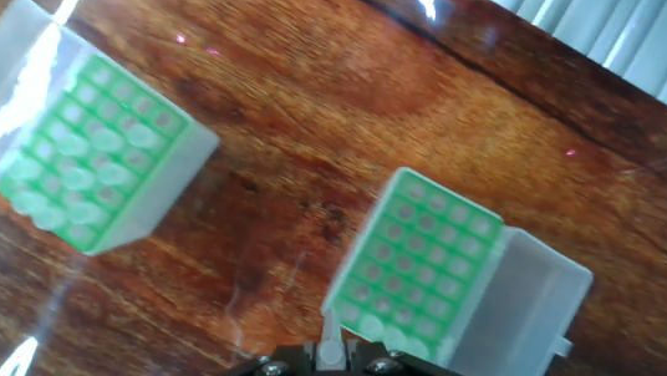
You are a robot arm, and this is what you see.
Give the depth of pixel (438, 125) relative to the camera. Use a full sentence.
The camera sees pixel (438, 125) at a depth of 53.0 cm.
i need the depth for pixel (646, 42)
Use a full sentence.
The camera is separated from pixel (646, 42) by 53.3 cm.
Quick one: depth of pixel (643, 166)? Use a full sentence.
In camera coordinates, pixel (643, 166) has a depth of 52.9 cm.
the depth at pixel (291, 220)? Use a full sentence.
Pixel (291, 220) has a depth from the camera of 53.0 cm.
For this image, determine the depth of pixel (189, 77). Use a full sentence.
Along the camera's viewing axis, pixel (189, 77) is 53.1 cm out.
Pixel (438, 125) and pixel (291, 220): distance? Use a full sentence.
The distance of pixel (438, 125) from pixel (291, 220) is about 16.5 cm.
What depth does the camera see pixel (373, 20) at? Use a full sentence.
Pixel (373, 20) has a depth from the camera of 53.1 cm.
